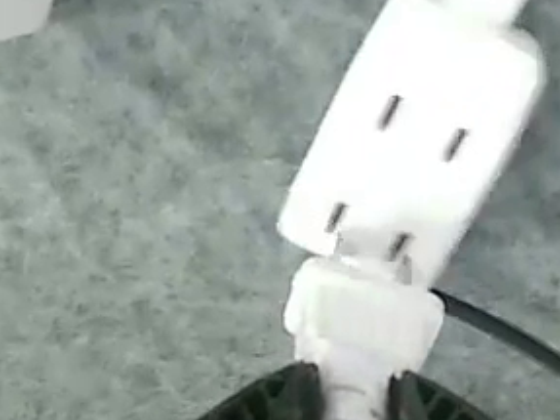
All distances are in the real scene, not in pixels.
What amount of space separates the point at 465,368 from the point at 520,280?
2.5cm

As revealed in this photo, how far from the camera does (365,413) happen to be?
13.1 cm

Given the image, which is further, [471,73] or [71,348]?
[71,348]

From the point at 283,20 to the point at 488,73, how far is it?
4.3cm

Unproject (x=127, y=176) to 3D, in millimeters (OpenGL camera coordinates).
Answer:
(-31, 7, -188)

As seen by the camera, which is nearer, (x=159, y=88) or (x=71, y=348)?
(x=159, y=88)

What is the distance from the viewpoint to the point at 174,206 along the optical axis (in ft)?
0.618

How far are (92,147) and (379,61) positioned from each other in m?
0.067

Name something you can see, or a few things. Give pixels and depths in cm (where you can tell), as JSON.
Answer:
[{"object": "outlet", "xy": [416, 137], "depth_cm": 15.3}, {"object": "plug", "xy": [354, 315]}]

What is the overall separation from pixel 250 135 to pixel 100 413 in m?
0.079

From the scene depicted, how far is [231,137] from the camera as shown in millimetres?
180

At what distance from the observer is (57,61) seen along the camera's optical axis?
7.14 inches

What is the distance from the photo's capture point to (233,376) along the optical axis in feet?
0.663

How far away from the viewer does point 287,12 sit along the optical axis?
0.169 metres

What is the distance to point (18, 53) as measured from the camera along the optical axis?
0.598ft

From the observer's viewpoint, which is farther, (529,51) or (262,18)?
(262,18)

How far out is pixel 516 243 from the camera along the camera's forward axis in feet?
0.579

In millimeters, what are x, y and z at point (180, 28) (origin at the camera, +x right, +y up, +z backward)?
(-18, 34, -174)
